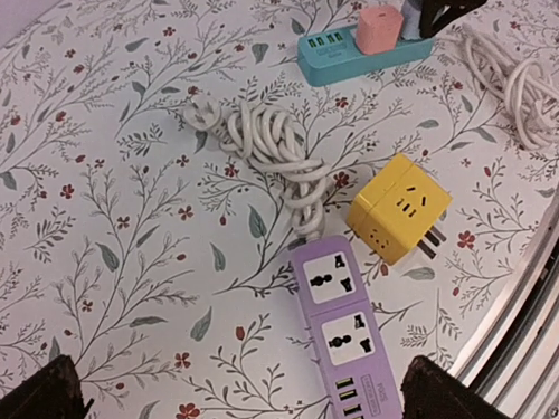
To get the pink plug closer to the gripper, should someone slide it left or right in the camera image?
Answer:
Left
Which image half, right or left, should the arm drop a lid in so it shares a side with the pink plug?
Answer:
Right
If someone said the camera shows the teal power strip on the gripper's left, would you agree or disagree?
Answer:
Disagree
